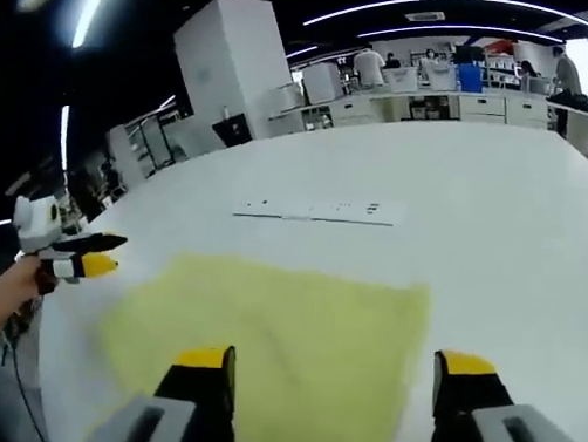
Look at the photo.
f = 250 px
Say how far the point at x=248, y=99 is from the strip @ x=316, y=212. Answer: 270.0 centimetres
What's the range from the camera to the strip @ x=316, y=212? Answer: 36.5 centimetres
depth from camera for the point at x=506, y=233 Answer: 19.9 centimetres
From the camera's point of view, which is nearer: the point at x=367, y=392 or the point at x=248, y=99? Answer: the point at x=367, y=392
